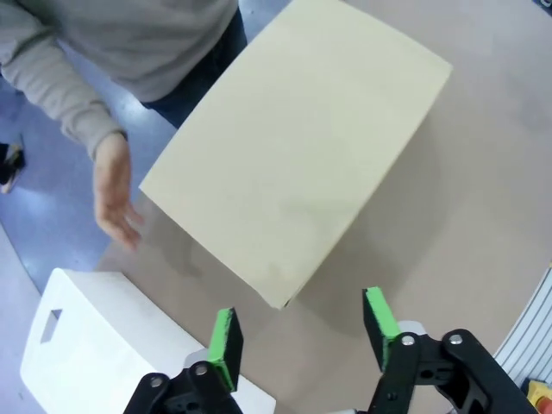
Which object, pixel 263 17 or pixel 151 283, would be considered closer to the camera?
pixel 151 283

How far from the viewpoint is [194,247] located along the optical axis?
1.489ft

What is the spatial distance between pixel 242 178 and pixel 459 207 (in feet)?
0.999

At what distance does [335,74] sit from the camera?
1.040 ft

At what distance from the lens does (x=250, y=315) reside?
43.0 cm

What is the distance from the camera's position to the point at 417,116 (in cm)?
29.9

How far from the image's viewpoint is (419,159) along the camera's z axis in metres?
0.409

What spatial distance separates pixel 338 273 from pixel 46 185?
2.107 metres

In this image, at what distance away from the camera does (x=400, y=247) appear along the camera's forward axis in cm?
40.4

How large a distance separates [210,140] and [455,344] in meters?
0.306

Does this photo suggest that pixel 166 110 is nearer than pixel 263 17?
Yes

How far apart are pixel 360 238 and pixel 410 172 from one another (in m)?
0.118

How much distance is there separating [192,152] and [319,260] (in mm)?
179

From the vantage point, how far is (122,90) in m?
1.643

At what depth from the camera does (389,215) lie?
410 millimetres

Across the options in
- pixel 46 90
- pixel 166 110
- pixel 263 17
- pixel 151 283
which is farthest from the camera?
pixel 263 17

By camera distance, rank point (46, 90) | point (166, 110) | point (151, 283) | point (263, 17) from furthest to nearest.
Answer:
point (263, 17)
point (166, 110)
point (151, 283)
point (46, 90)

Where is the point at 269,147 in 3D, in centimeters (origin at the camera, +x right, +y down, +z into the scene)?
(-0.7, -6.8, 32.2)

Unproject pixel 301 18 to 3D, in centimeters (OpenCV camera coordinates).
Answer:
(3.1, -23.4, 32.9)

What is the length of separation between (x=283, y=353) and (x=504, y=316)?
0.341m

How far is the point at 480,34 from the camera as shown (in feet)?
1.324

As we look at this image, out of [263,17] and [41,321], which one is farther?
[263,17]

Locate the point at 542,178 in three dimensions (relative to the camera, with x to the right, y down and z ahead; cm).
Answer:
(43.0, -5.5, 37.2)
